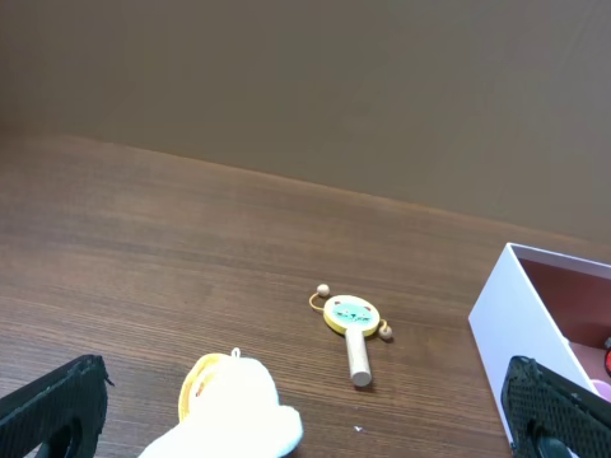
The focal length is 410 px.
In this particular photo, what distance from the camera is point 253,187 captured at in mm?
571

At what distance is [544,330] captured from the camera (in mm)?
272

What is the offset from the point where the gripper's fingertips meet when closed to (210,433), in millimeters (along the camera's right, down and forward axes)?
(-42, 58, 90)

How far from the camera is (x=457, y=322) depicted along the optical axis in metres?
0.40

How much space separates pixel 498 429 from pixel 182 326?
25.2 cm

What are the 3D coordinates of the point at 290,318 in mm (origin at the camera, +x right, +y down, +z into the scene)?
(-13, 79, 362)

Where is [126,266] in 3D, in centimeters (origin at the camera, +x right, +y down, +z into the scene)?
(-16.5, 3.5, 38.2)

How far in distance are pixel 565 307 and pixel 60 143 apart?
652 millimetres

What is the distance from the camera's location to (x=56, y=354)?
11.29 inches

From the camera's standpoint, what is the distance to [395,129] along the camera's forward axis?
573 millimetres

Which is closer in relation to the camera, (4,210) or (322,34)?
(4,210)

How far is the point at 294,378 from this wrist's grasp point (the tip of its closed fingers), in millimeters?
227

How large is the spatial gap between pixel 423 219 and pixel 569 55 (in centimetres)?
27.1

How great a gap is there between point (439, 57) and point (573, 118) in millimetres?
201

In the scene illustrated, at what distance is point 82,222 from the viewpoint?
429 mm

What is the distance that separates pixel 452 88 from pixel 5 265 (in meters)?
0.53

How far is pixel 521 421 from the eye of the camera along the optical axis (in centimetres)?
8.7

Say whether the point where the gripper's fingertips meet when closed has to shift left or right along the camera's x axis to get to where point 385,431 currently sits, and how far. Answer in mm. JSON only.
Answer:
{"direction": "right", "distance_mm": 55}

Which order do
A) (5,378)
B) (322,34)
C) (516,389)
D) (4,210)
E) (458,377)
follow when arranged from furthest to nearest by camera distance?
(322,34) > (4,210) > (458,377) > (5,378) > (516,389)

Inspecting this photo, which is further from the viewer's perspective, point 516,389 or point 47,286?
point 47,286

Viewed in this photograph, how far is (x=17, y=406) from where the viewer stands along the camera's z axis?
0.07m

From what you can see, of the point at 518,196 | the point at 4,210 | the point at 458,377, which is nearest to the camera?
the point at 458,377

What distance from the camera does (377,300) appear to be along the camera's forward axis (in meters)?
0.41

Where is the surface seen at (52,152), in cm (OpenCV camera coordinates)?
(-33.9, -10.3, 55.3)

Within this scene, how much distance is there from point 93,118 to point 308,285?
0.42 meters

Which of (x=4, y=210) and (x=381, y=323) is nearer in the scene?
(x=381, y=323)

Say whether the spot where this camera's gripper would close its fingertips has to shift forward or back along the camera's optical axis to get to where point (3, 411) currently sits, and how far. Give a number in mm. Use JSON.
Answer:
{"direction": "back", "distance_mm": 29}
